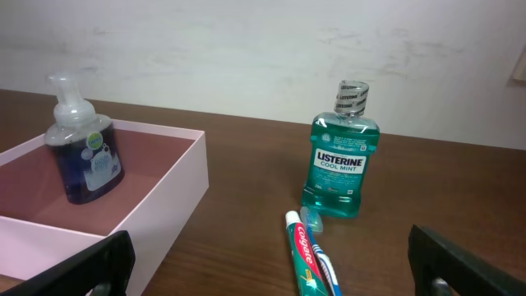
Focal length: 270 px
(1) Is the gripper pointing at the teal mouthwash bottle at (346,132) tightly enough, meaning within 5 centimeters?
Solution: No.
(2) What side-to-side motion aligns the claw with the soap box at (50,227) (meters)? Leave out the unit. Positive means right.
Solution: -0.162
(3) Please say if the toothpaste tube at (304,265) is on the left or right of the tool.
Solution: right
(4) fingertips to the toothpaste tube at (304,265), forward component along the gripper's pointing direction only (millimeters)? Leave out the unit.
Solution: 122
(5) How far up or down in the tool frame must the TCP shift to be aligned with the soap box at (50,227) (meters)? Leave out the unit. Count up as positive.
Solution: -0.069
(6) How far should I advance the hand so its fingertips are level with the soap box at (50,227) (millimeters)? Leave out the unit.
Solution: 86
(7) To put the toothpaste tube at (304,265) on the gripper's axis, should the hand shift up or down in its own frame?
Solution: down
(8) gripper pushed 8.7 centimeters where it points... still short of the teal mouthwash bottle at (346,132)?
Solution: Yes.
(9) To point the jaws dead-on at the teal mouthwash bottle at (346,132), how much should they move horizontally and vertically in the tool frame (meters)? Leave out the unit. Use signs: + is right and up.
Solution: 0.094, -0.038
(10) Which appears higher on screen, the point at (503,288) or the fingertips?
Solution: The fingertips.
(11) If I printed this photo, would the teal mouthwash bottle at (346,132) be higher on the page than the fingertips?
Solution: Yes.
